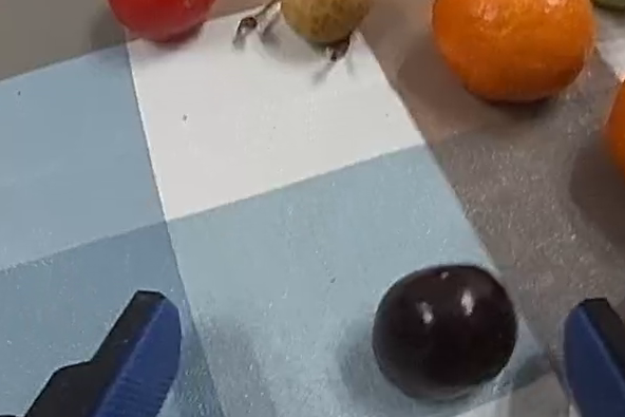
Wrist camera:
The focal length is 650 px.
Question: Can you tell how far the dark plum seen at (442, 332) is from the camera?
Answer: approximately 11.1 cm

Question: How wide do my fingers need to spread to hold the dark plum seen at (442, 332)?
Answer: approximately 2.7 cm

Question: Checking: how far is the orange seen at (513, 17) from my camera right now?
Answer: approximately 15.4 cm

